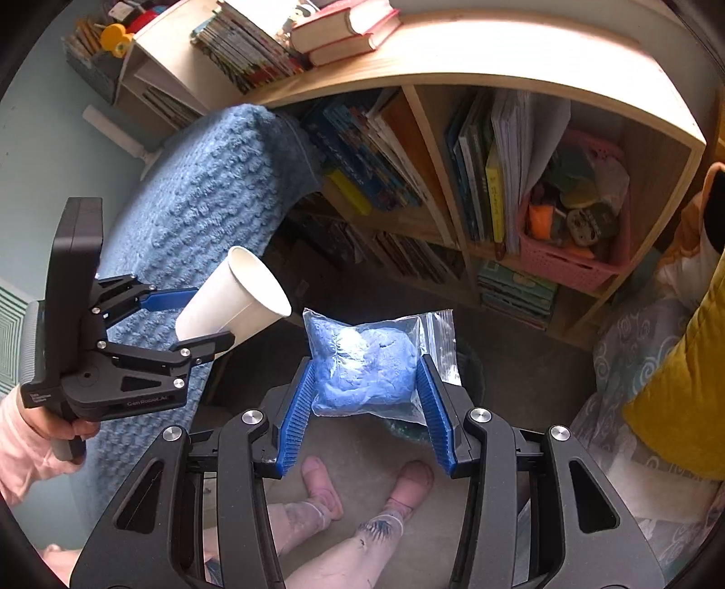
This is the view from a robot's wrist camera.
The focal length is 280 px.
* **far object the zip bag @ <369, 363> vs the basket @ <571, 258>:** basket
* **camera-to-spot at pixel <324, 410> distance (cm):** 11
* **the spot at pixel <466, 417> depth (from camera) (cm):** 7
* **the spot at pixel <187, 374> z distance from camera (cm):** 14
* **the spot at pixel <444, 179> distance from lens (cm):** 34
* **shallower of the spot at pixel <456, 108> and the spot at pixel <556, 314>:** spot at pixel <456, 108>
